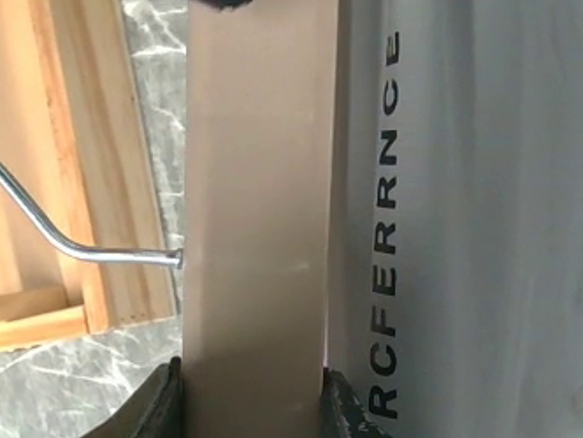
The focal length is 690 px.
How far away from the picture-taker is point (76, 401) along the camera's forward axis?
17.90 inches

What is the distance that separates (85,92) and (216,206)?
269 mm

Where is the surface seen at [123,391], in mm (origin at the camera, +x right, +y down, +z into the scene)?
(-106, 109, 425)

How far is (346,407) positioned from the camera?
0.378 ft

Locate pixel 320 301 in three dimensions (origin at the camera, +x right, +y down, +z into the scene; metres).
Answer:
(0.005, 0.016, 0.130)

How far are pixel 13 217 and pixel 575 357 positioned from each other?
1.238 ft

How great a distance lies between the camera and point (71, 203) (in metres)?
0.36

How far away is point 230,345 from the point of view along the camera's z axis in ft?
0.43

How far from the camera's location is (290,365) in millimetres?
129

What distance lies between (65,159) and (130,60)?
0.251 feet

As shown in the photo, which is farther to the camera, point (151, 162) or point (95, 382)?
point (95, 382)

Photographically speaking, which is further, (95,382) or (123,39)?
(95,382)

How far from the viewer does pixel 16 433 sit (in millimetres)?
503

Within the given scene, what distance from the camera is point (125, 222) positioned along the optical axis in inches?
14.79

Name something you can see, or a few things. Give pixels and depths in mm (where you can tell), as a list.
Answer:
- light grey underwear (552, 194): 269 mm
- hanger (255, 229)

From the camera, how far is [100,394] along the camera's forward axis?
1.438 ft

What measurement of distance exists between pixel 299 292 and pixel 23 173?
387 millimetres
